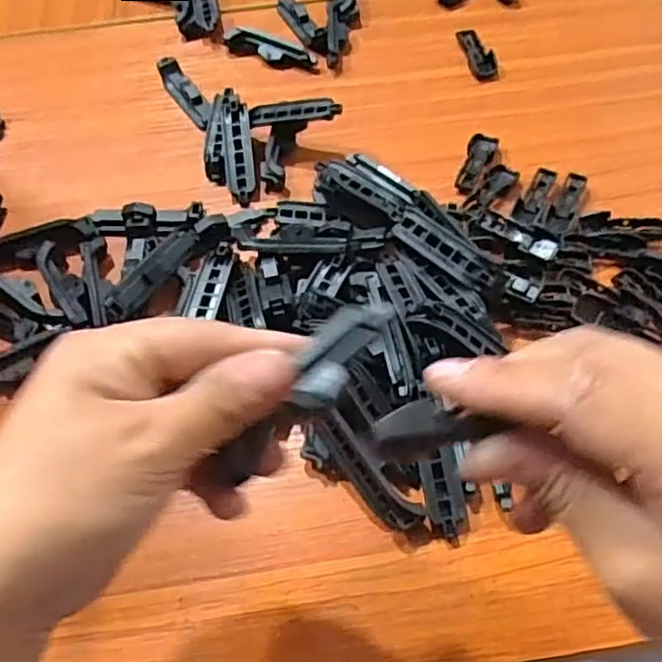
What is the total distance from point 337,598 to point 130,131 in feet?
1.151

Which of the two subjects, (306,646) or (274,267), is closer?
(306,646)

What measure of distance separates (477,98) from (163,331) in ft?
1.185

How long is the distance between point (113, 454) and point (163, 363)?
3.1 cm

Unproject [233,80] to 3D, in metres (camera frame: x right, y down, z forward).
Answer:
(-0.074, -0.190, 0.503)

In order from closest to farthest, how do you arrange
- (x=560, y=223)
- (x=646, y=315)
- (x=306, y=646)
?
(x=306, y=646), (x=646, y=315), (x=560, y=223)

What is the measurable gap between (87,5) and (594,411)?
0.565 metres

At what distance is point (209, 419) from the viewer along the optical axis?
7.54 inches

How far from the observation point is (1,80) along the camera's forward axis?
0.507m

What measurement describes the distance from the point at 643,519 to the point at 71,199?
39.4 centimetres

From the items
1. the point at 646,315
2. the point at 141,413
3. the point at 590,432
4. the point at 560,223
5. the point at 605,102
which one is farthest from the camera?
the point at 605,102

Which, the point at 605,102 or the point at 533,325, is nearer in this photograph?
the point at 533,325

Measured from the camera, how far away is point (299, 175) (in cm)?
44.5

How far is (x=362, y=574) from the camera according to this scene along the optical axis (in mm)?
305

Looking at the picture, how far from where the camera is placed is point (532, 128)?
459 millimetres

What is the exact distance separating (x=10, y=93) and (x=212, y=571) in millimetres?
393

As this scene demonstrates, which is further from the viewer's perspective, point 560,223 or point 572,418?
point 560,223

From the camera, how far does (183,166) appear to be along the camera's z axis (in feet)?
1.488

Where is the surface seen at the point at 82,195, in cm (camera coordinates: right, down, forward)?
(-16.5, -9.0, 44.1)

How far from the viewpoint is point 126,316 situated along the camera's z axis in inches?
14.26

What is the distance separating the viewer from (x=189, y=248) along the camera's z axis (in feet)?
1.295

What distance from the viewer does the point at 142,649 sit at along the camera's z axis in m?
0.291

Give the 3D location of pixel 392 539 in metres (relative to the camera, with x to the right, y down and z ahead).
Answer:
(0.029, 0.098, 0.313)
